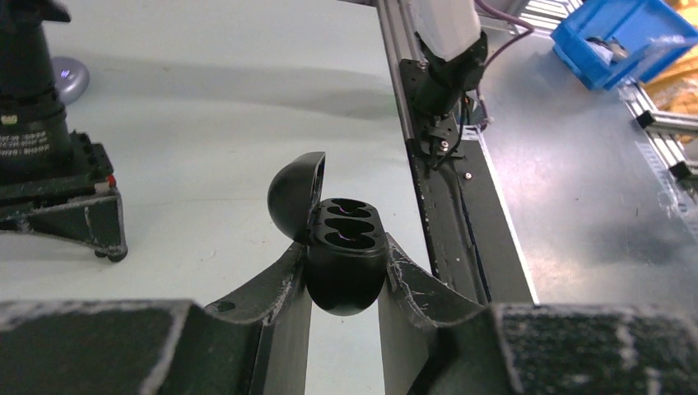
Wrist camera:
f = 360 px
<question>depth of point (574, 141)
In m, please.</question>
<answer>0.605 m or so.</answer>
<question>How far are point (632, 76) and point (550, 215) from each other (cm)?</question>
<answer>Somewhere around 43.6 cm.</answer>
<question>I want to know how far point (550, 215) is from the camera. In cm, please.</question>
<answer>50.4 cm, roughly.</answer>
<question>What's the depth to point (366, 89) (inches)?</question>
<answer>The depth is 21.7 in.</answer>
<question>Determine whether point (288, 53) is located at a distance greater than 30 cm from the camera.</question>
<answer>Yes.</answer>
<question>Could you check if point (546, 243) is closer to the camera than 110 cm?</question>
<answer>Yes.</answer>
